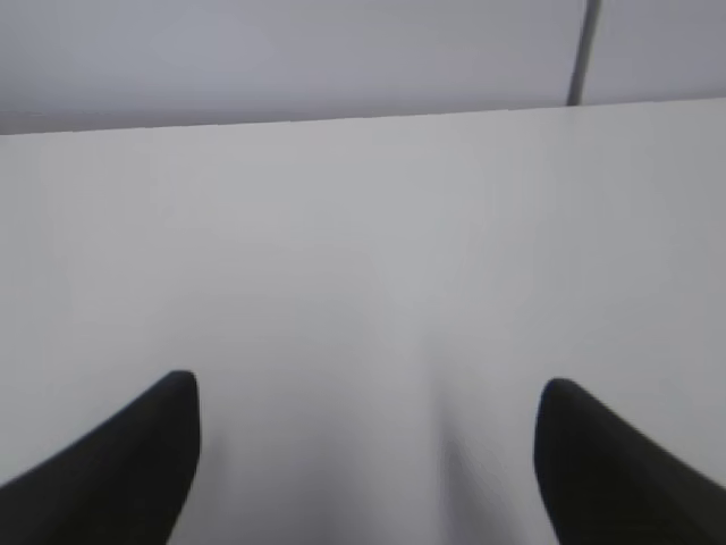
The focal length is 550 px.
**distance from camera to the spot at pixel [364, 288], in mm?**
Close to 270 mm.

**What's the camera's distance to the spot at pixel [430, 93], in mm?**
Depth: 426 mm.

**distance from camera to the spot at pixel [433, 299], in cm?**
Around 26.7 cm.

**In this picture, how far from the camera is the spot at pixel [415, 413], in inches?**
Roughly 8.7 in.

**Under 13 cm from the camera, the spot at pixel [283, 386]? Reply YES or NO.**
NO

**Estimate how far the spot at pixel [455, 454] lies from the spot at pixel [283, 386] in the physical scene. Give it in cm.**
7.2 cm

